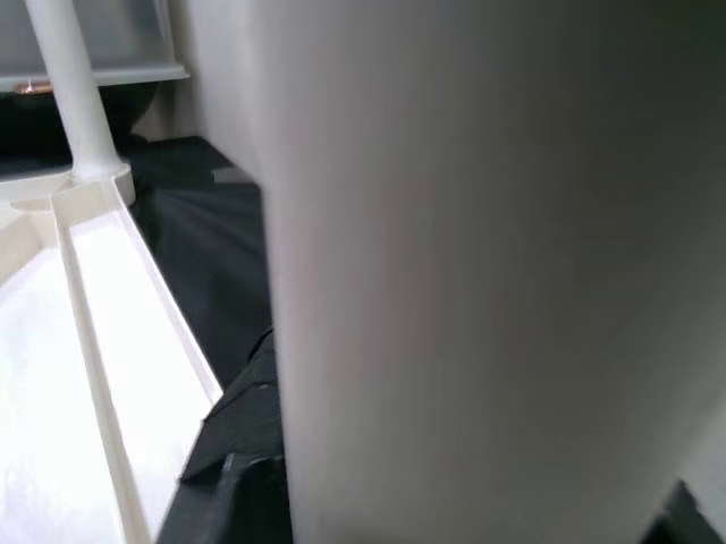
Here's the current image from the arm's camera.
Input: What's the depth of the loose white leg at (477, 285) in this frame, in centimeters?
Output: 4.9
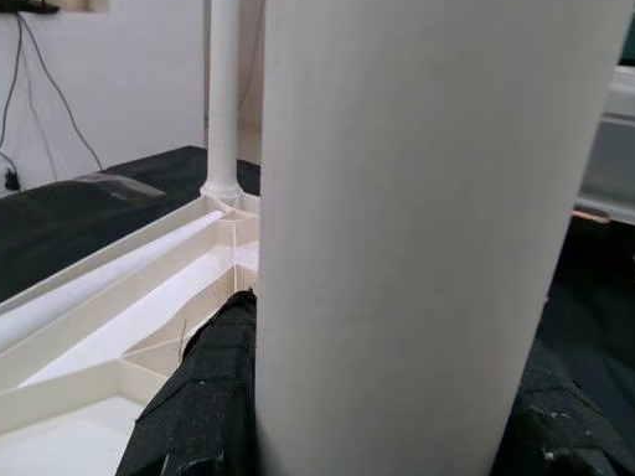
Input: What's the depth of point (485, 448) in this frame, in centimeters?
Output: 6.2
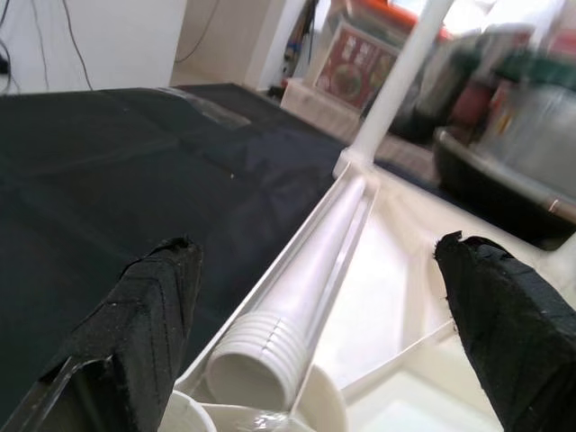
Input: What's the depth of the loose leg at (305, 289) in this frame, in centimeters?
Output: 25.5
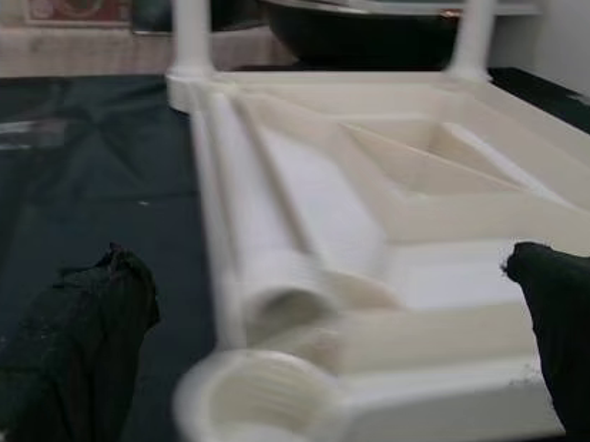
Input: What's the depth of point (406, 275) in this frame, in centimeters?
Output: 33.6
